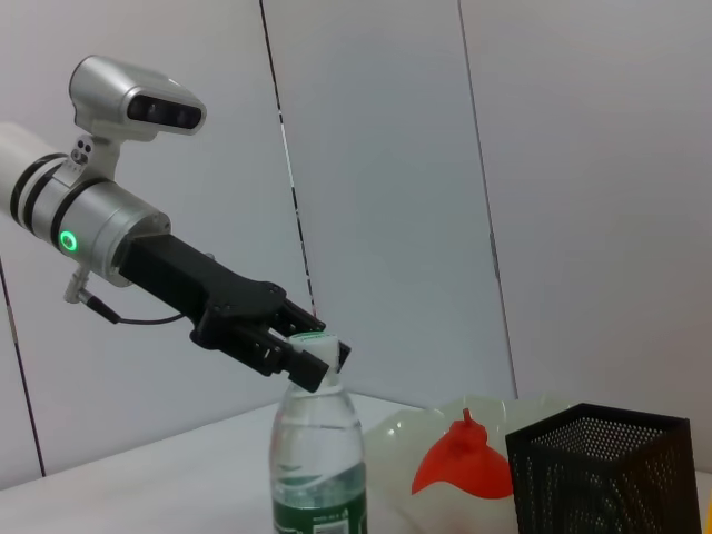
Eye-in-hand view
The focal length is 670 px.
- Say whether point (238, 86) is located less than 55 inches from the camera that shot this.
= Yes.
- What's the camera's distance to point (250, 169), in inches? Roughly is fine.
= 39
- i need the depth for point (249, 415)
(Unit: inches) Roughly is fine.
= 38
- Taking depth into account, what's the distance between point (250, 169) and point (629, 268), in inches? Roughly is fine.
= 23
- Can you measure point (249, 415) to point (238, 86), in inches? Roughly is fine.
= 19
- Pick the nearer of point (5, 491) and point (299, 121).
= point (5, 491)
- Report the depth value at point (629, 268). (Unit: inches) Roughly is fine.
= 23
